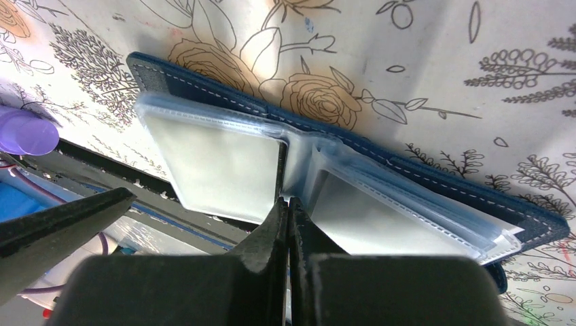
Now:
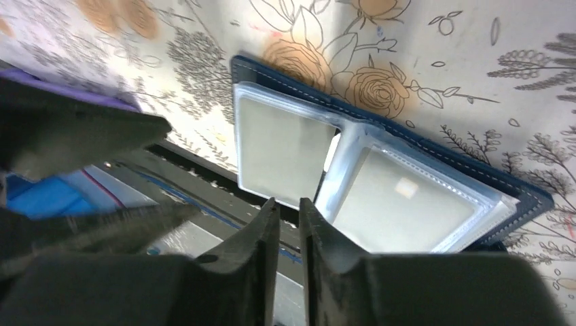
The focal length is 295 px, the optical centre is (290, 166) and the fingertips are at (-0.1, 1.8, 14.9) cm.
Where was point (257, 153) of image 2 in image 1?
[190, 174]
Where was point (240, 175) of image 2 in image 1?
[179, 195]
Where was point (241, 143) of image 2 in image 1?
[167, 164]
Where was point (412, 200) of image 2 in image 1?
[388, 233]
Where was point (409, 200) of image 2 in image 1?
[385, 233]
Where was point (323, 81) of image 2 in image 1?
[250, 90]
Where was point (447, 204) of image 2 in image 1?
[431, 239]
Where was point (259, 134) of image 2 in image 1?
[186, 157]
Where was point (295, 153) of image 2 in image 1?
[236, 172]
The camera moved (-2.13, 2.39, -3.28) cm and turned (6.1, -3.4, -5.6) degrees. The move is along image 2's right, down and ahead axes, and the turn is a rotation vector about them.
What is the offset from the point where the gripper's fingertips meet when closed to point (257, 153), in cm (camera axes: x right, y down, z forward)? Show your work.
In image 1: (190, 174)
Lens distortion: small
Corrected for the turn = (190, 174) rotated by (-6.1, 3.4, 5.6) degrees = (207, 196)
Disparity in x = 207 − 257 = -50 px
Pixels from centre = 207 − 290 = -83 px
Depth = (focal length × move right − pixels from centre × move ahead) / disparity = (295 × (-2.13) − (-83) × (-3.28)) / (-50) = (-628.35 − 272.24) / (-50) = -900.59 / (-50) = 18.0 cm
Right of the camera = (x − centre x) × depth / focal length = (257 − 290) × 18.0 / 295 = -2.0 cm
Down from the camera = (y − centre y) × depth / focal length = (153 − 166) × 18.0 / 295 = -0.8 cm
From the fingertips = (right, down, depth) − fingertips = (-2.0, -0.8, 18.0) − (-0.1, 1.8, 14.9) = (-1.9, -2.6, 3.1) cm
If I closed now, would that point be between the fingertips? no
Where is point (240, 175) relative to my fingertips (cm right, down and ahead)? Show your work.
In image 1: (179, 195)
Lens distortion: small
Corrected for the turn = (179, 195) rotated by (-6.1, 3.4, 5.6) degrees = (193, 216)
Disparity in x = 193 − 240 = -47 px
Pixels from centre = 193 − 290 = -97 px
Depth = (focal length × move right − pixels from centre × move ahead) / disparity = (295 × (-2.13) − (-97) × (-3.28)) / (-47) = (-628.35 − 318.16) / (-47) = -946.51 / (-47) = 20.1 cm
Right of the camera = (x − centre x) × depth / focal length = (240 − 290) × 20.1 / 295 = -3.4 cm
Down from the camera = (y − centre y) × depth / focal length = (175 − 166) × 20.1 / 295 = 0.6 cm
From the fingertips = (right, down, depth) − fingertips = (-3.4, 0.6, 20.1) − (-0.1, 1.8, 14.9) = (-3.3, -1.2, 5.2) cm
If I closed now, would that point be between the fingertips? no
